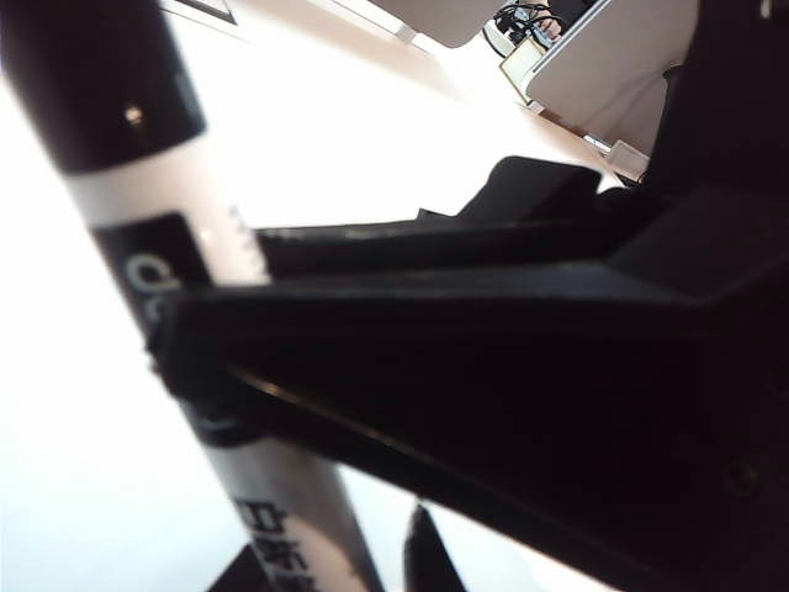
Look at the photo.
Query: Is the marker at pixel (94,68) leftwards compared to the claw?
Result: yes
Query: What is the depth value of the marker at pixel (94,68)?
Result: 45 mm
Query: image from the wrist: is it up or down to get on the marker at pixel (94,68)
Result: up
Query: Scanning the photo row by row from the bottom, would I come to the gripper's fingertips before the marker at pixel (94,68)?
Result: yes
